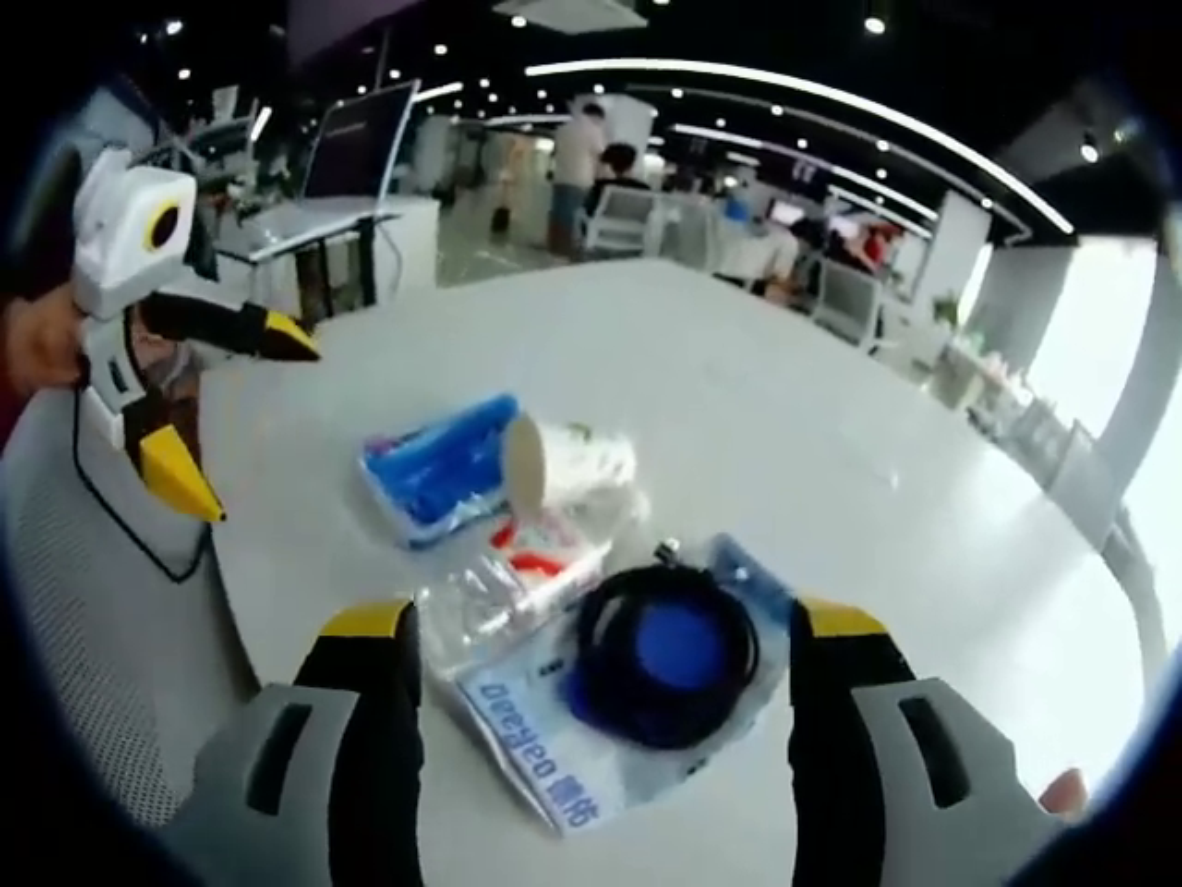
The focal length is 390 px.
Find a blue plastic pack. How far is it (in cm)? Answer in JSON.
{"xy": [433, 475], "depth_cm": 27.9}
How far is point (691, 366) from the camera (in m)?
0.53
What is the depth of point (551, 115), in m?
3.62
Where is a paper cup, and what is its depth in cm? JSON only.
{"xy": [551, 462], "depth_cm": 23.9}
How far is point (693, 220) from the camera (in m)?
2.54
